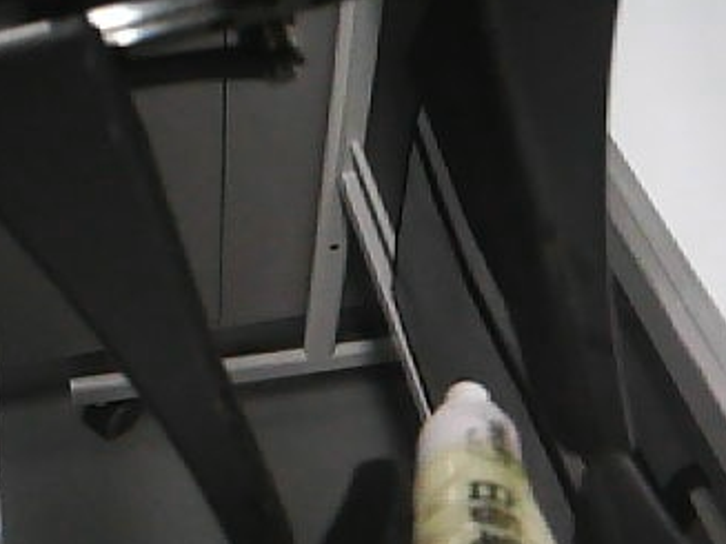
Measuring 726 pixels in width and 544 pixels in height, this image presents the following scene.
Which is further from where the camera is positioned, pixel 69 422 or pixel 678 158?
pixel 69 422

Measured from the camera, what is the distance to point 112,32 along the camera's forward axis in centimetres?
13.8

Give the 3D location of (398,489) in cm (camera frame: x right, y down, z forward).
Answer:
(0.4, 2.1, 10.7)

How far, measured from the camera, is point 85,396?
1.35m

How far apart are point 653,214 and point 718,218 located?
0.03 m

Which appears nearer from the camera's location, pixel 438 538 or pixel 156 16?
pixel 438 538

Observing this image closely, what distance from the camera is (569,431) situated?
140 mm

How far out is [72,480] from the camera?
4.354 ft

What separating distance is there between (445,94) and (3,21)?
58mm

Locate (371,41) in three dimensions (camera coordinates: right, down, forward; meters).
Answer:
(0.008, -0.213, 1.006)

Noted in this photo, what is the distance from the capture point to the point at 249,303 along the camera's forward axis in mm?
1310

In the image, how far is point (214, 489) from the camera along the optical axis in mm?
127

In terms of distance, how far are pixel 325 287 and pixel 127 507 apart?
33.9 centimetres

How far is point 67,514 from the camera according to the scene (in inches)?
51.14

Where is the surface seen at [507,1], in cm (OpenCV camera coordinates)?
(1.7, -3.3, 12.9)

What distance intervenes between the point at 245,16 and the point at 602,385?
0.07 metres

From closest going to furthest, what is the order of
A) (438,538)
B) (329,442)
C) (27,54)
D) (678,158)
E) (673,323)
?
(438,538), (27,54), (673,323), (678,158), (329,442)

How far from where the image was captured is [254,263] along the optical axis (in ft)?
4.13

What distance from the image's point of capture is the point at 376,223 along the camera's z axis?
3.411ft

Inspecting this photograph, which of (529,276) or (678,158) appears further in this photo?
(678,158)

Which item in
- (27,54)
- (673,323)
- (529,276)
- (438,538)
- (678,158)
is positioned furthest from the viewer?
(678,158)

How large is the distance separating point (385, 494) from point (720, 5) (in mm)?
422

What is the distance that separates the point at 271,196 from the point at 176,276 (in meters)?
1.07
